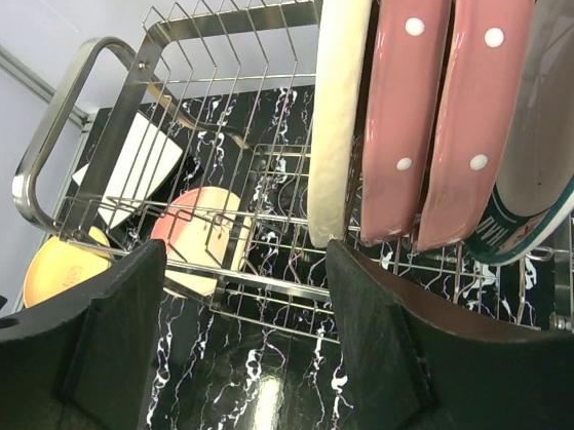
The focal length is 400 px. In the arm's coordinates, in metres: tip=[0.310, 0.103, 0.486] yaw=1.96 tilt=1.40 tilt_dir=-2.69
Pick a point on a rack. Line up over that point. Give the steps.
Rack: pixel (276, 287)
Spot straight below the gripper: (386, 374)
Offset right in the image ≈ -0.029 m
Offset up in the image ≈ 0.023 m
Image right, in the arm's axes = (cos(yaw), sin(yaw)) = (cos(1.96), sin(1.96)) = (-0.379, 0.925)
Image up, in the arm's axes = (-sin(yaw), cos(yaw)) = (-0.925, -0.379)
Move = offset right * image right + offset up * image up = -0.029 * (-0.379, 0.925) + 0.023 * (-0.925, -0.379) = (-0.010, -0.036) m
New position = tip + move = (0.310, 0.103) + (-0.010, -0.036) = (0.300, 0.067) m
Length of the move = sqrt((-0.010)^2 + (-0.036)^2) = 0.037 m
Lined up already (within 0.02 m)? 0.037 >= 0.02, so no
